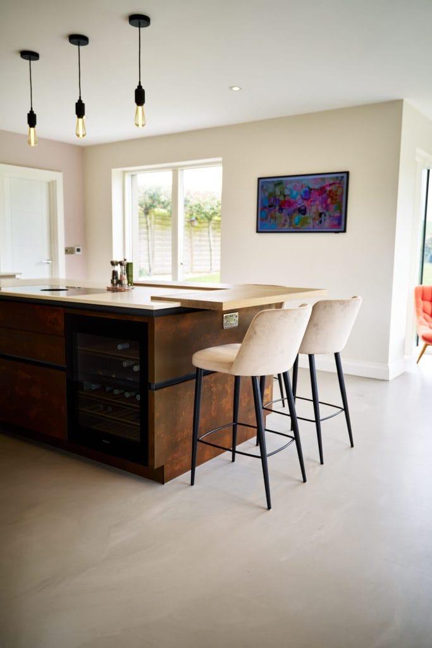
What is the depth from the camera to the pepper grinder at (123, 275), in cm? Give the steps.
Edge pixels: (122, 259), (123, 288)
Real size across the line of sight ≈ 18.3 cm
Size in pixels = √((123 - 122)² + (288 - 259)²) = 29 px
Focal length ≈ 510 px
Depth = focal length × real size / size in pixels = 510 × 18.3 / 29 = 321.8 cm
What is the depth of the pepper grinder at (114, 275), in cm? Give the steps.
Edge pixels: (114, 260), (114, 287)
Real size across the line of sight ≈ 17.6 cm
Size in pixels = 287 - 260 = 27 px
Depth = focal length × real size / size in pixels = 510 × 17.6 / 27 = 332.4 cm
